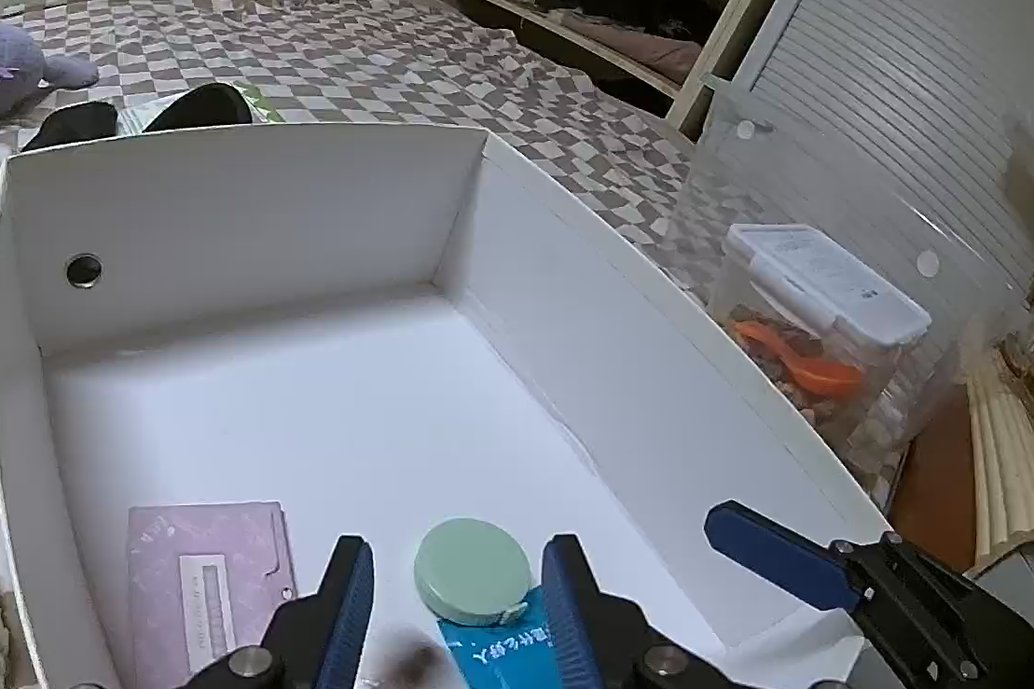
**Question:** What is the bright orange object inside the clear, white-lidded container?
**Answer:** A scoop

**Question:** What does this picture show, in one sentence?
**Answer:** Dark gripper fingers reach into an open white box holding a flat pinkish-purple item, a round pale green object and a blue packet, with a checkered cloth behind.

**Question:** Could you tell me the width of the round green compact at <474, 572>, in millimeters?
**Answer:** 49 millimeters.

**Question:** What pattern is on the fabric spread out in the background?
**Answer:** A grey-and-white checkered pattern

